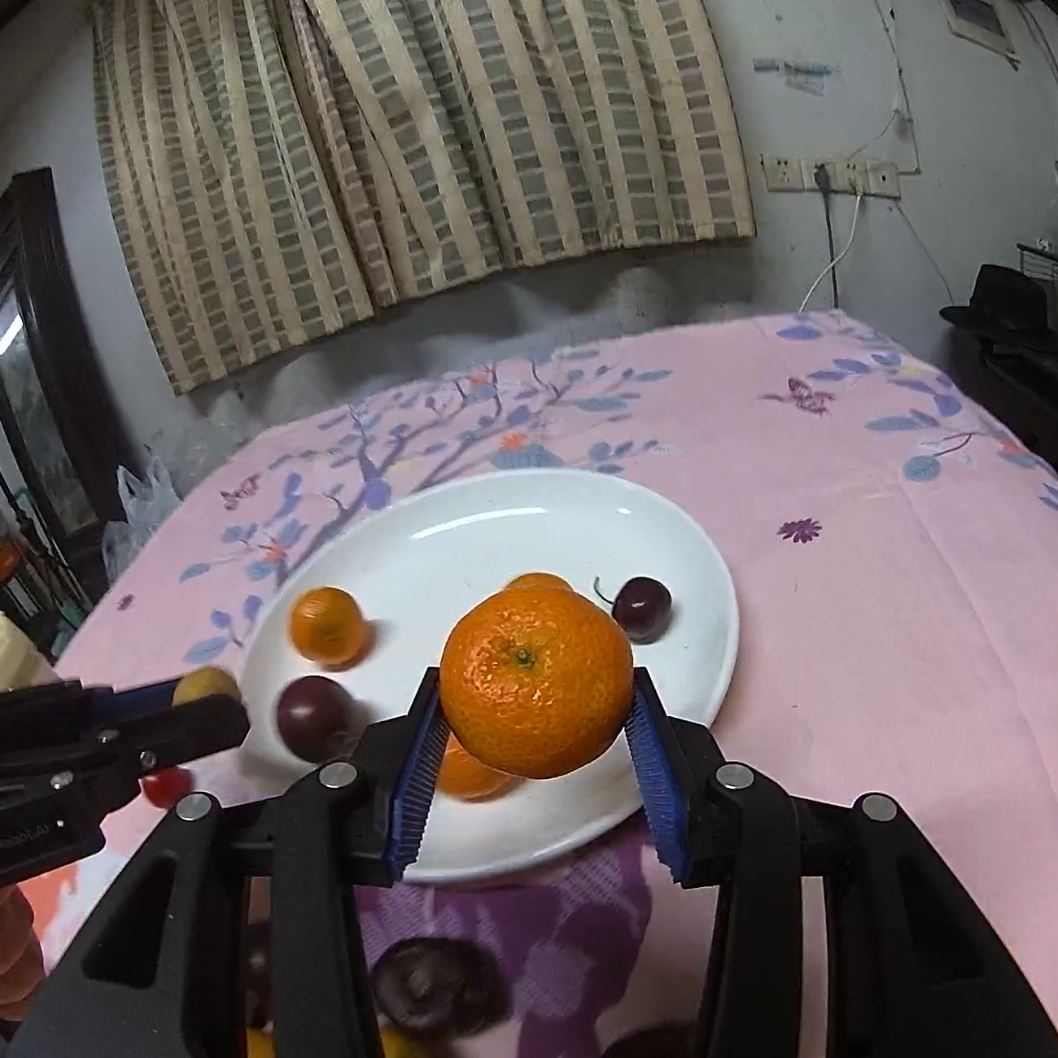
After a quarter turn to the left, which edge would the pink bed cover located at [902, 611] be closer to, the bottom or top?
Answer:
top
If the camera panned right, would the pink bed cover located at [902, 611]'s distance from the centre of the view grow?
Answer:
no
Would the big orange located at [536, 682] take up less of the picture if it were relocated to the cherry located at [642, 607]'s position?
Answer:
yes
